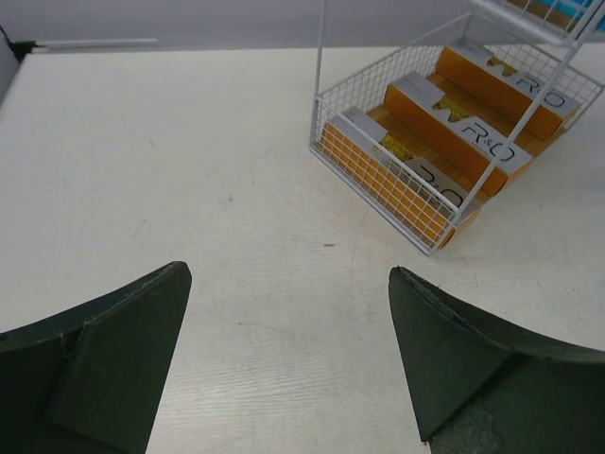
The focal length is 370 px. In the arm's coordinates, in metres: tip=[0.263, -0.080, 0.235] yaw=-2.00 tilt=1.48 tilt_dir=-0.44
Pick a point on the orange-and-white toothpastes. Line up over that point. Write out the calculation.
Orange-and-white toothpastes: at (454, 132)
Where the gripper would land: (282, 386)
Error right in the image ~ 0.186 m
Error up in the image ~ 0.266 m
Image right, in the arm's axes = (cos(yaw), sin(yaw)) = (cos(-2.00), sin(-2.00)) = (-0.416, -0.909)
Image up, in the arm's axes = (-sin(yaw), cos(yaw)) = (0.909, -0.416)
Move = error right * image right + error up * image up = 0.186 * (-0.416, -0.909) + 0.266 * (0.909, -0.416) = (0.164, -0.280) m
Goal = tip + move = (0.263, -0.080) + (0.164, -0.280) = (0.427, -0.360) m
Length of the move = sqrt(0.164**2 + (-0.280)**2) = 0.324 m
Lined up to begin with (within 0.02 m)? 0.324 >= 0.02, so no
